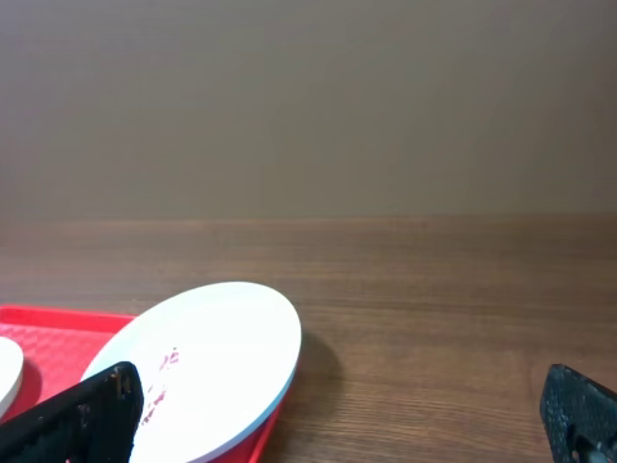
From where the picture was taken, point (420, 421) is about 29.4 centimetres away.
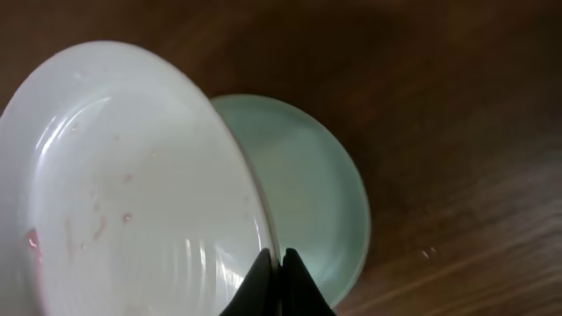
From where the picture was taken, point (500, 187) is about 18.8 centimetres away.
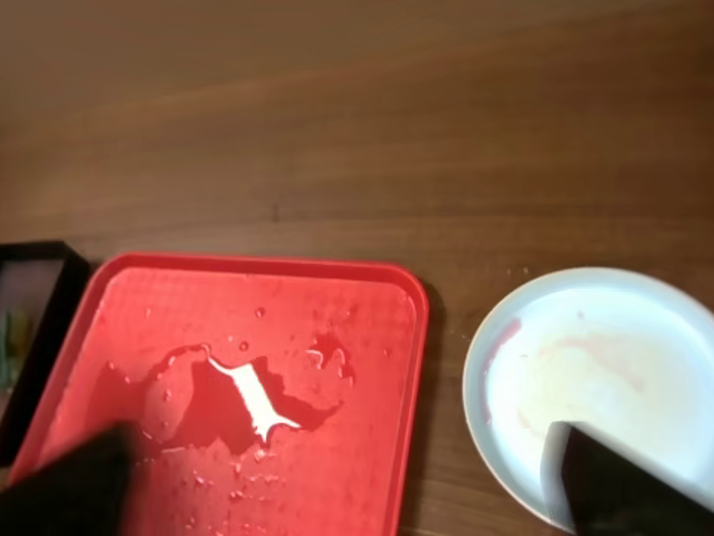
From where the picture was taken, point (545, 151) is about 46.5 centimetres away.
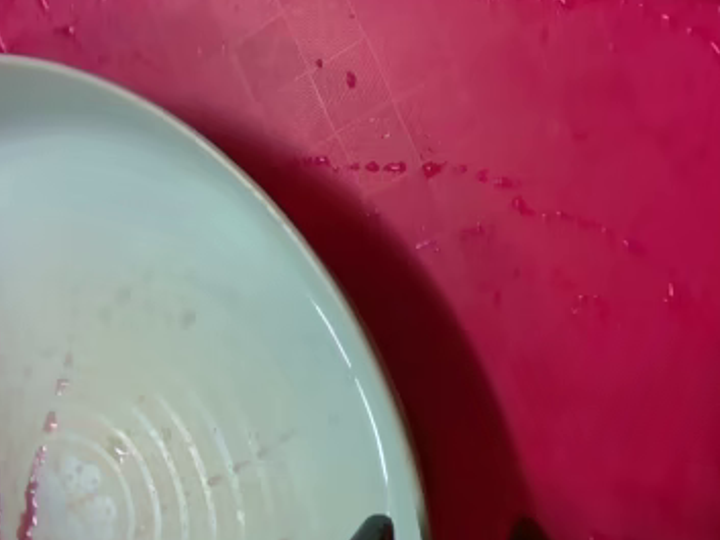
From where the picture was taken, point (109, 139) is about 14.0 centimetres away.
